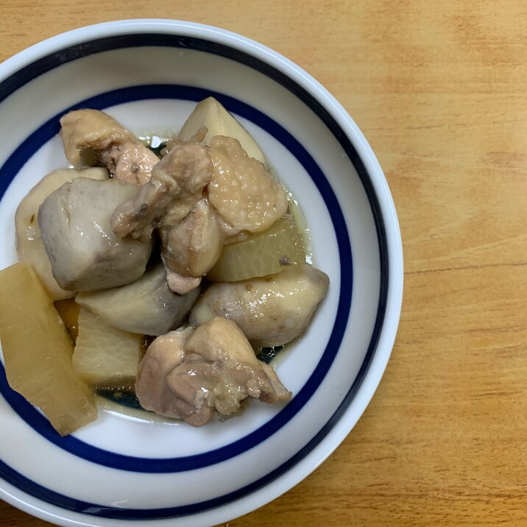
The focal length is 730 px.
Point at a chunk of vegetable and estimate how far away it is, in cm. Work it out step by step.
Pixel: (32, 227)
Endpoints: (35, 271), (59, 168)
Size in pixels = sqrt((59 - 35)^2 + (271 - 168)^2) = 106 px
True size: about 3.5 cm
Distance = focal length * true size / size in pixels = 730 * 3.5 / 106 = 24.1 cm
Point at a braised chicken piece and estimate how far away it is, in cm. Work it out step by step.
Pixel: (200, 205)
Endpoints: (121, 236), (263, 167)
Size in pixels = sqrt((263 - 121)^2 + (236 - 167)^2) = 158 px
True size: about 4.8 cm
Distance = focal length * true size / size in pixels = 730 * 4.8 / 158 = 22.2 cm
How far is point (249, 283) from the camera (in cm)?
23.5
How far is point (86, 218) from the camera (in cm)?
21.5
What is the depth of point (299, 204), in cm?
25.3
